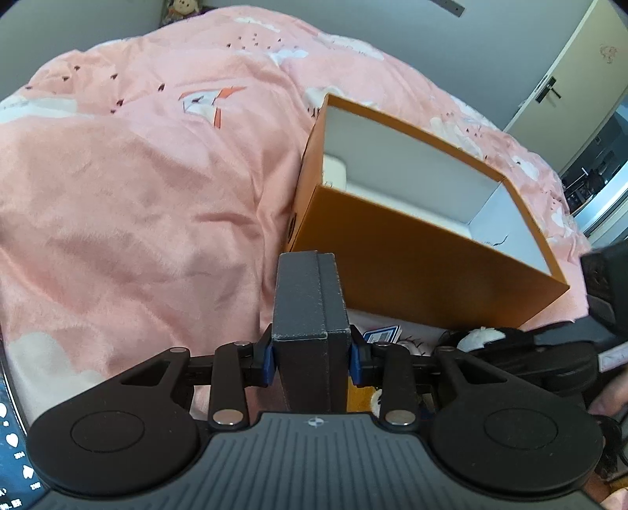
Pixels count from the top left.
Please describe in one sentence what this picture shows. A black gripper holds a dark grey case in front of an open brown box with a white interior, which rests on pink patterned bedding in a room with a door in the background.
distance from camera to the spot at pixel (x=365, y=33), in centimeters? 144.1 cm
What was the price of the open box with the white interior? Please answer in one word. Indeterminable
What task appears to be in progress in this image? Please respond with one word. Grasping
